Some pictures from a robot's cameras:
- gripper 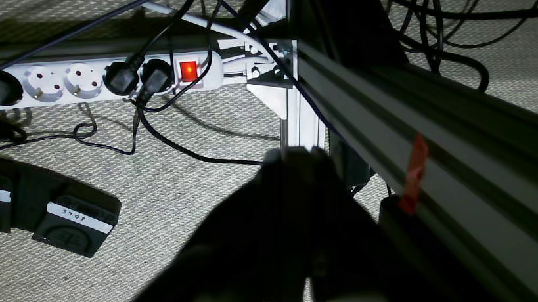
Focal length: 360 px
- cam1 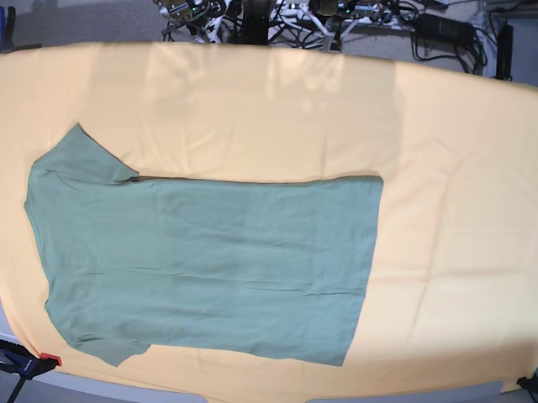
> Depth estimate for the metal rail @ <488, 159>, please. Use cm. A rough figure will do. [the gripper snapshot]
15cm
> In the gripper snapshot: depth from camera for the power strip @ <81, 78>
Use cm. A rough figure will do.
45cm
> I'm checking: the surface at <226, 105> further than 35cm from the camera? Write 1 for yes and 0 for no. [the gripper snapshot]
1
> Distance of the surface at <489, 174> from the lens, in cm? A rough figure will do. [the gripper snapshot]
15cm
